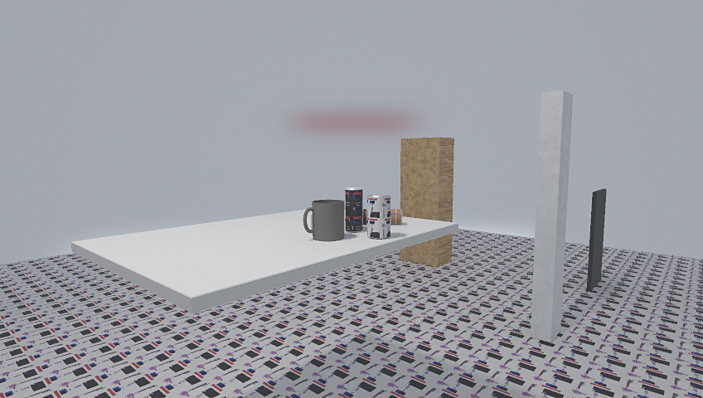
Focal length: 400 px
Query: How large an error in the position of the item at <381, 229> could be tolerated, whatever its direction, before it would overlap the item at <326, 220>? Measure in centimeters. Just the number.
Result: 6.4
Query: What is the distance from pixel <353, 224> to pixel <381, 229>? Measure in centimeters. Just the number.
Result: 12.4
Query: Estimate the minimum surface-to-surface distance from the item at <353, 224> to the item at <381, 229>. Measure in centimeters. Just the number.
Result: 5.5
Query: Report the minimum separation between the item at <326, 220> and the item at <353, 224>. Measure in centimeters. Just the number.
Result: 5.1
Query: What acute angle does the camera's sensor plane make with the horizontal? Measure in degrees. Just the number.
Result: 84
